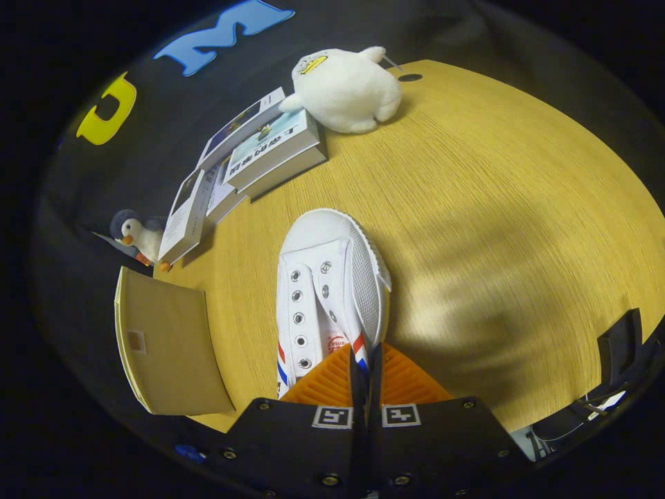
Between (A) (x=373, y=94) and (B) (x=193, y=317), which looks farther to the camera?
(B) (x=193, y=317)

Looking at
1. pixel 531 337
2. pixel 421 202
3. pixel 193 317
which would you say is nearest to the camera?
pixel 531 337

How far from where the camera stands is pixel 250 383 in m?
0.266

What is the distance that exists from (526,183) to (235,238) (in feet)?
1.450

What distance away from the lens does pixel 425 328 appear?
0.182m

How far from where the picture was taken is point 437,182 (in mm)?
223

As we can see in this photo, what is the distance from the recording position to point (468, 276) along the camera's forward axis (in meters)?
0.178

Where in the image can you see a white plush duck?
(346, 86)

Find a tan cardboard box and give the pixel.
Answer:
(169,343)

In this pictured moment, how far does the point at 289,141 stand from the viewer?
0.939 feet

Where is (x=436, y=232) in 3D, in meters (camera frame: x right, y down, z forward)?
(0.101, -0.020, 0.207)

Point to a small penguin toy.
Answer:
(138, 235)

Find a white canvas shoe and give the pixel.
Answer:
(330,291)

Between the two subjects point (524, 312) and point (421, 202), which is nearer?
point (524, 312)

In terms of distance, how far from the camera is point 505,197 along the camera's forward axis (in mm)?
178

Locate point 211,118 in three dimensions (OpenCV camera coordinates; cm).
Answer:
(-40.2, -47.0, 52.2)

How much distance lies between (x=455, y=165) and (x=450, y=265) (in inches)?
5.39

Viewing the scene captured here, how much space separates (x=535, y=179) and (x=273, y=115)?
433mm

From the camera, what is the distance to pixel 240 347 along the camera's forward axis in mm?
297

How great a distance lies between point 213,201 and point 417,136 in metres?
0.410

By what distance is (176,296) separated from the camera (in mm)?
320
